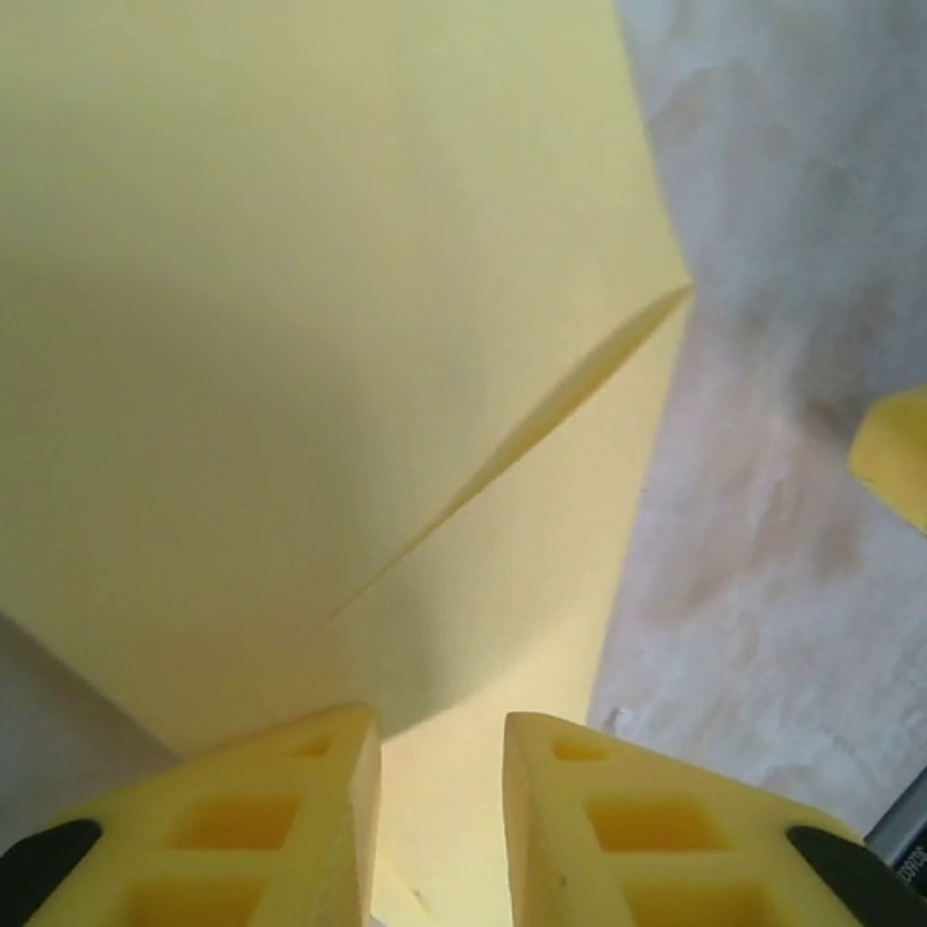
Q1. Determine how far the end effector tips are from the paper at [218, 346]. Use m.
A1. 0.055

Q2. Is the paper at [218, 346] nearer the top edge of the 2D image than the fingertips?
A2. yes

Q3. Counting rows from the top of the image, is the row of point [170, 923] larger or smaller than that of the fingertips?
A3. larger

